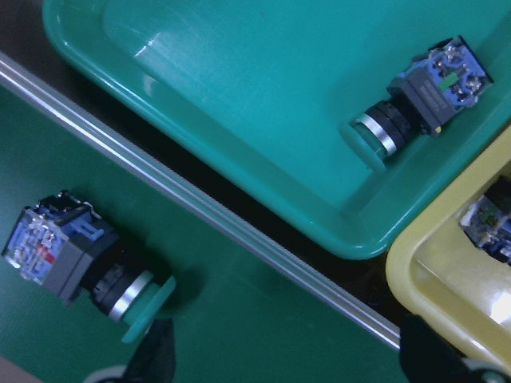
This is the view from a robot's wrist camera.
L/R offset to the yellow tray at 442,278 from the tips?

right by 0.117 m

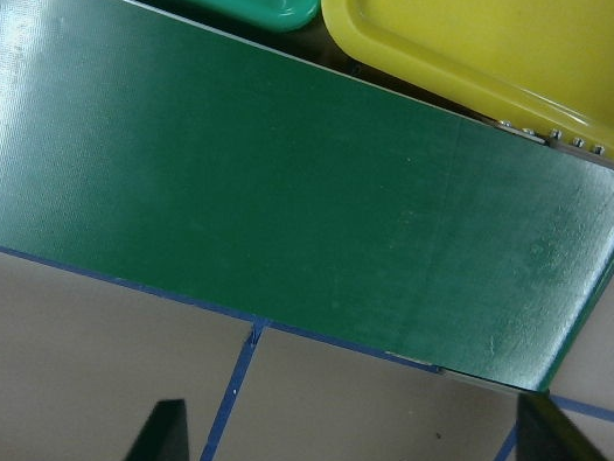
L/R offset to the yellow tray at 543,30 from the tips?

right by 0.138 m

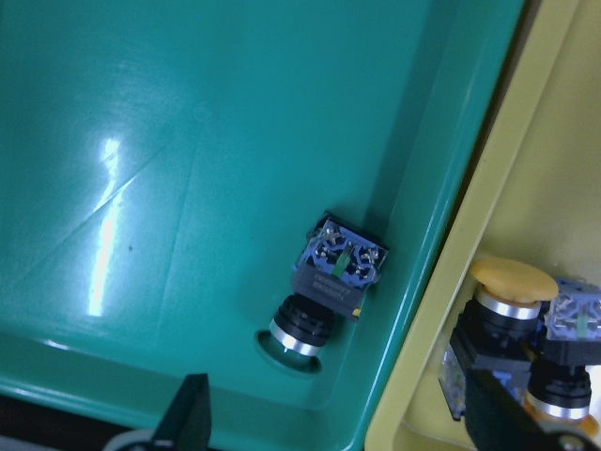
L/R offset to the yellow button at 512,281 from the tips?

right by 0.083 m

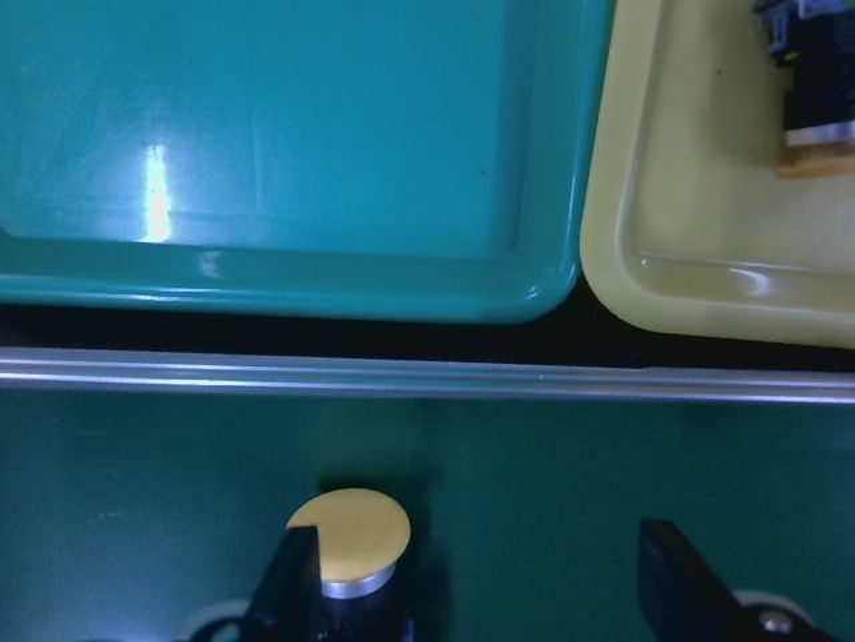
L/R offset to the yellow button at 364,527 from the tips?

left by 0.032 m

